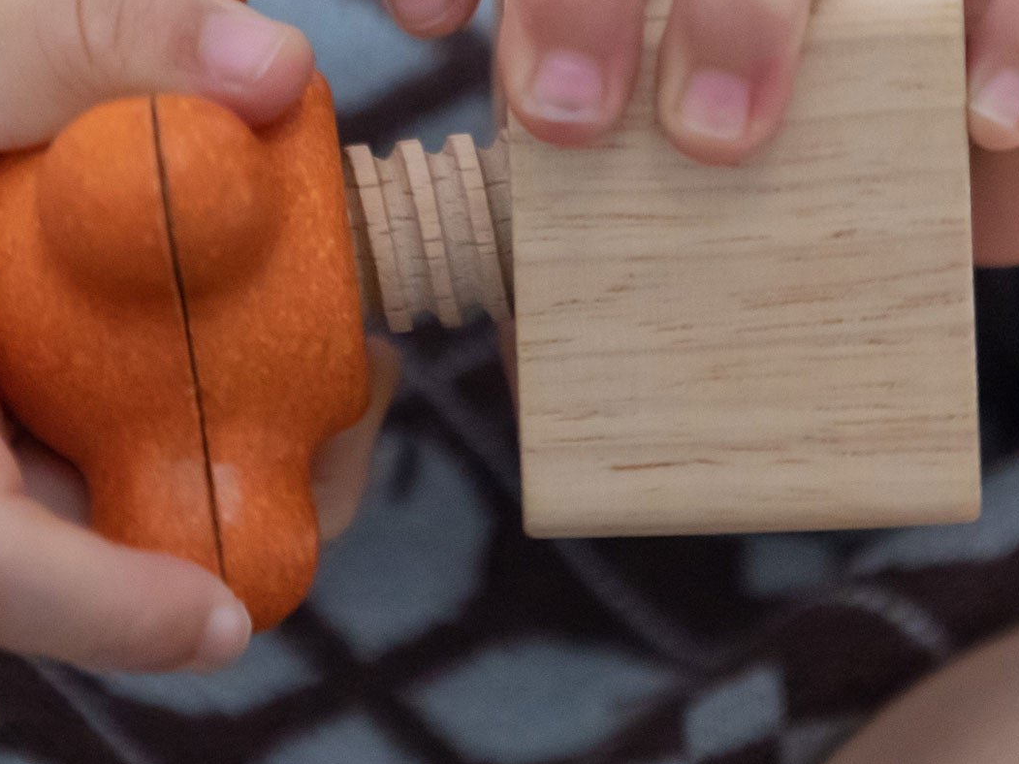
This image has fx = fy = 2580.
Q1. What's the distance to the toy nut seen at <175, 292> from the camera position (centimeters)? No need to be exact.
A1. 20

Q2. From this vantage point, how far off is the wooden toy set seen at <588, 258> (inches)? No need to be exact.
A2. 8

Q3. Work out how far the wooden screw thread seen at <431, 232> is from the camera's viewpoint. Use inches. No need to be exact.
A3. 8

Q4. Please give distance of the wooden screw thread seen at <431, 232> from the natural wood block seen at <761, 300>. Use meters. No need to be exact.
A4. 0.03

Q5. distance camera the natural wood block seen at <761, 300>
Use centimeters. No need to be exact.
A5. 21

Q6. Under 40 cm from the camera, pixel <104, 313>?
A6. yes

